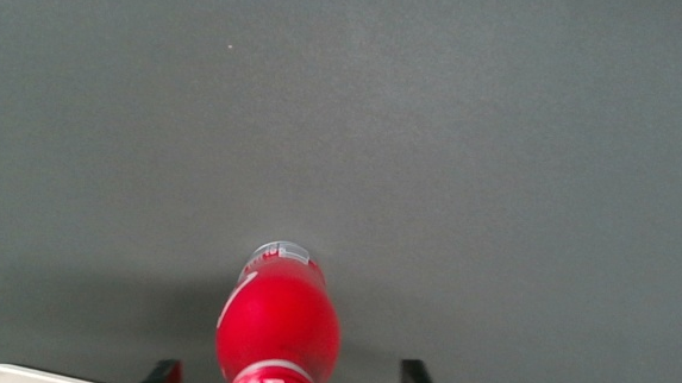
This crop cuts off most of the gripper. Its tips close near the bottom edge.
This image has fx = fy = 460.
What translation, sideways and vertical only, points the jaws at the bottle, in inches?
Left by 0.1 inches, up by 0.7 inches.
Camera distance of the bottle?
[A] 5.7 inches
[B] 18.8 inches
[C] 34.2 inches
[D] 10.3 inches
[A]
